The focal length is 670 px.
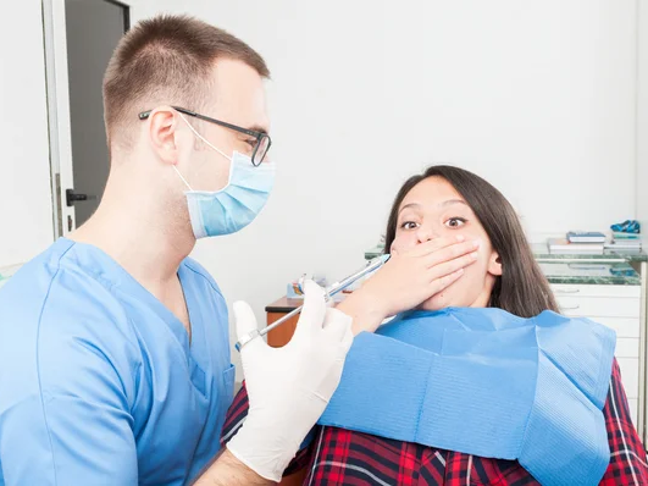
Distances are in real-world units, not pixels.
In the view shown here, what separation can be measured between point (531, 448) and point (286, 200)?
9.72 ft

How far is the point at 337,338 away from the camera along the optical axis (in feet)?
3.41

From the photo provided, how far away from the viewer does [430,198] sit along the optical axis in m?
1.55

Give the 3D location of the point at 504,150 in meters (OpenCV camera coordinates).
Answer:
(0.98, -0.50, 3.67)

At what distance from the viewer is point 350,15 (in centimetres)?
383

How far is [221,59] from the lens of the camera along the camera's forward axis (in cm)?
123

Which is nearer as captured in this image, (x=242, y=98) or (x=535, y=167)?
(x=242, y=98)

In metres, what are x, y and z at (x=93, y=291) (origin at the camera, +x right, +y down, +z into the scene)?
(-0.38, 0.08, 1.11)

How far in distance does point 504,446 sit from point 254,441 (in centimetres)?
43

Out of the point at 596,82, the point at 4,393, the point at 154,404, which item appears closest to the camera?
the point at 4,393

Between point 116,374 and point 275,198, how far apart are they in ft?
9.71

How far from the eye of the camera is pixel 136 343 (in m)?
1.12

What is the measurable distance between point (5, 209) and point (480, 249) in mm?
2170

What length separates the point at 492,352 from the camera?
130 cm

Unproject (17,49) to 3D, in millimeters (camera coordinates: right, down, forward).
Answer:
(-1337, -844, 2916)

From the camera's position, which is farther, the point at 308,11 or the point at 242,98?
the point at 308,11

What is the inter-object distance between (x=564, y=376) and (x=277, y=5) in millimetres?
3228

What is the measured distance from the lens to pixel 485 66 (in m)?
3.67

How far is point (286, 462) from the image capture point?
998mm

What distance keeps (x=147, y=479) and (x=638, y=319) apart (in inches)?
95.6

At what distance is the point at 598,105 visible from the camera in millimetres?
3536

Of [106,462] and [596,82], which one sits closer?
[106,462]

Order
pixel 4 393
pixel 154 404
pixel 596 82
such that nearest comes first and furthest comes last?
pixel 4 393
pixel 154 404
pixel 596 82
